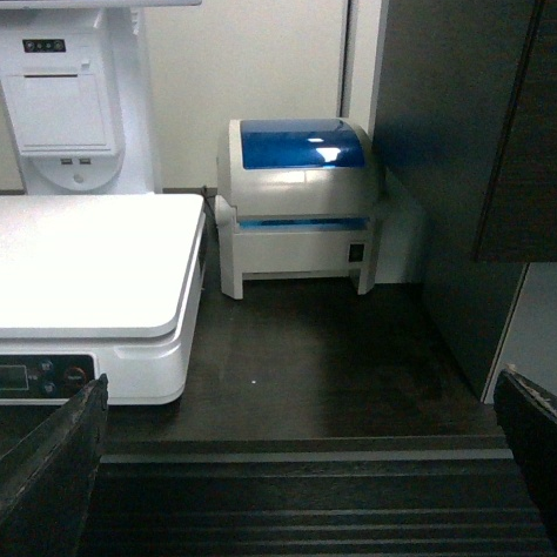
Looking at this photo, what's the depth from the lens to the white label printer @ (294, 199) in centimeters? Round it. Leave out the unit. 48
